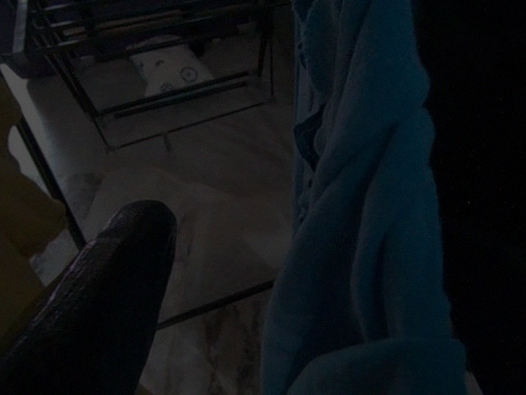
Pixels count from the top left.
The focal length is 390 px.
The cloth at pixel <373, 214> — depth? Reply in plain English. It's 6.2 cm away.
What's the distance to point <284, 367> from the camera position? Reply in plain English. Maybe 8.7 cm.
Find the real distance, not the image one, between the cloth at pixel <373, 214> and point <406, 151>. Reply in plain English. Approximately 1.1 cm.
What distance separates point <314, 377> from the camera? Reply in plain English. Looks like 7.2 cm.
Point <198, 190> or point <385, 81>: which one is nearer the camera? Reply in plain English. Point <385, 81> is nearer the lens.
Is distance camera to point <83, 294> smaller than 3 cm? no
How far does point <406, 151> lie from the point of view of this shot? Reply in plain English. 6.0 cm or so.
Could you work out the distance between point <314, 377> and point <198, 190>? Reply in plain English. approx 97.6 cm
